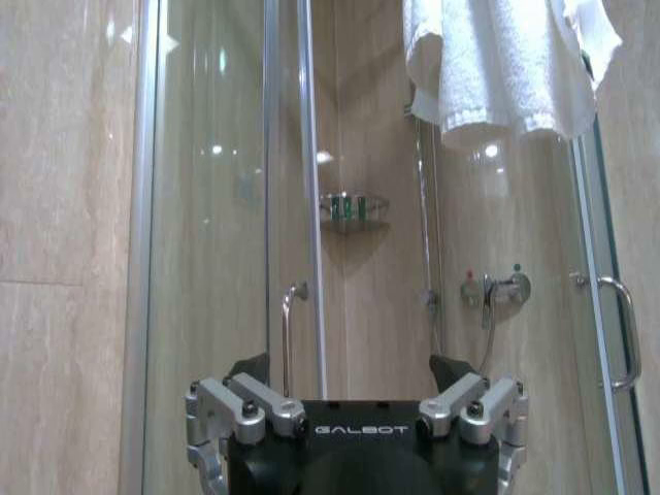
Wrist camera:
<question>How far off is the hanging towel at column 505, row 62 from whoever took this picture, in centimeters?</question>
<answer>Somewhere near 37.8 cm.</answer>
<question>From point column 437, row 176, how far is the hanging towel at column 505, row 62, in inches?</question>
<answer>They're about 32.7 in apart.</answer>
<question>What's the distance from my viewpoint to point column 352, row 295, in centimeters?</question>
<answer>Estimated at 133.9 cm.</answer>
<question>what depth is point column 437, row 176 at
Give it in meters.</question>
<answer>About 1.193 m.</answer>
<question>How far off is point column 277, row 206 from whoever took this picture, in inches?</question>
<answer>Its depth is about 20.4 in.</answer>
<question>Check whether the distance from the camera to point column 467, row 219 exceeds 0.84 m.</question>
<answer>yes</answer>
